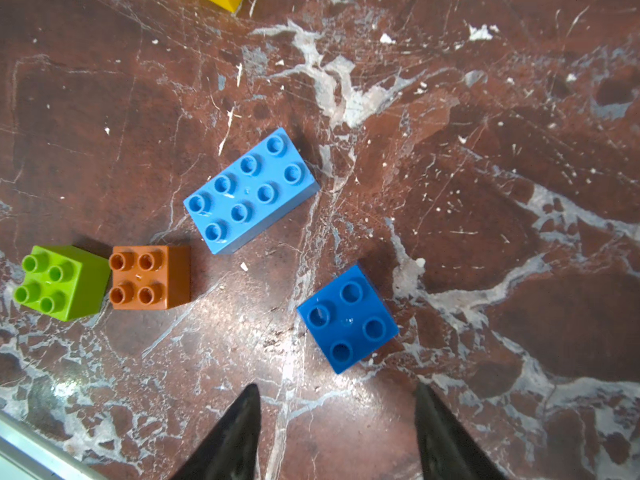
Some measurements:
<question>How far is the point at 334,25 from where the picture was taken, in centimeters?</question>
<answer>15 centimeters</answer>
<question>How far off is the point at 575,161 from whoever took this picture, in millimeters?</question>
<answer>132 millimeters</answer>
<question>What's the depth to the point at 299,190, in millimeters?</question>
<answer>136 millimeters</answer>
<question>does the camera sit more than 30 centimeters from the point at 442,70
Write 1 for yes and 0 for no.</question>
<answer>0</answer>
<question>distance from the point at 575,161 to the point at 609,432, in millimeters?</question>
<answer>130 millimeters</answer>
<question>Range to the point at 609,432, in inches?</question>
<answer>5 inches</answer>
